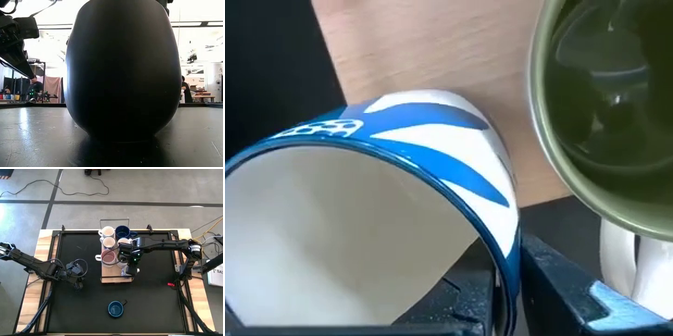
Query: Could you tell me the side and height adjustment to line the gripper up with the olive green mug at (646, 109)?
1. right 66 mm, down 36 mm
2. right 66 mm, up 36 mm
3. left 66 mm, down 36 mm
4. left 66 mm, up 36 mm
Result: 2
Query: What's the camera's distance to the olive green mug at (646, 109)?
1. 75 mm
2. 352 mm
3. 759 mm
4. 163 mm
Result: 4
